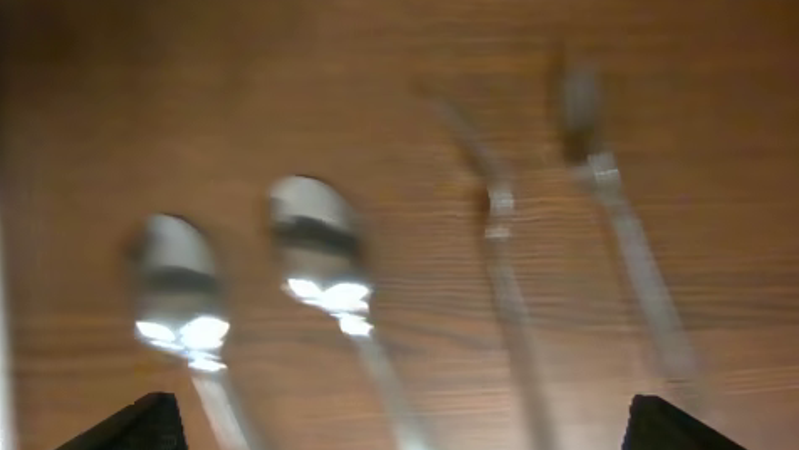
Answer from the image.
left or right the spoon at (180, 326) = left
the spoon at (180, 326) distance along gripper axis (m) = 0.14
